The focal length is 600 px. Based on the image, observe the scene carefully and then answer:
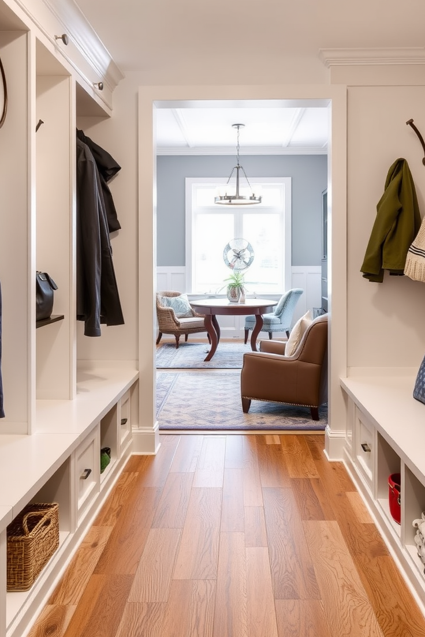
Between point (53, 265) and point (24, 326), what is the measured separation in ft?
2.31

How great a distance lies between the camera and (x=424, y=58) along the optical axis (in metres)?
3.44

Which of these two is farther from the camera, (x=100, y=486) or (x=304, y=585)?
(x=100, y=486)

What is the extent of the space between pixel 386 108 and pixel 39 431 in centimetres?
263

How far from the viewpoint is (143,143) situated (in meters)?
3.65

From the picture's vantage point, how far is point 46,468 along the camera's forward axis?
6.89 feet

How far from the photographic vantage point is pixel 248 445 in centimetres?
392

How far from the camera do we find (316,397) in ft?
14.5

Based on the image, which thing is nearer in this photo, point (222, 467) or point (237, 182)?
point (222, 467)

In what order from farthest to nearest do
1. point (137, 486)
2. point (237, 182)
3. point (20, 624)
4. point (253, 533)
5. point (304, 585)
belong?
point (237, 182) > point (137, 486) > point (253, 533) > point (304, 585) > point (20, 624)

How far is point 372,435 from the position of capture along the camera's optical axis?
116 inches

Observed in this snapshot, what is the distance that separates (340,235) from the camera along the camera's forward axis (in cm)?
359

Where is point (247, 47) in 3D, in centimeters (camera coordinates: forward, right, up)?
(337, 20, 152)

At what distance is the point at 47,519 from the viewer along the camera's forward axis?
217cm

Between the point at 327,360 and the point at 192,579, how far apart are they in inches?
97.8

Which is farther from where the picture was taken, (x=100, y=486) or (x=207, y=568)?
(x=100, y=486)

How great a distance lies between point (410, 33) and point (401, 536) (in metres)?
2.54

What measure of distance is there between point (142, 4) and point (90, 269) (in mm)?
1348

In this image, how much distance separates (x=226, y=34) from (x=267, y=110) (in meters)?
2.84

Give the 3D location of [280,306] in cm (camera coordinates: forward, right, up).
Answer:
(731, 83, 14)

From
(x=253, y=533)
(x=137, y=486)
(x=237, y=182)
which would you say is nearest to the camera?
(x=253, y=533)

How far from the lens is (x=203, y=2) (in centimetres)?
282

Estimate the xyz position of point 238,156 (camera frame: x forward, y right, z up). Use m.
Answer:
(8.07, 0.35, 2.18)
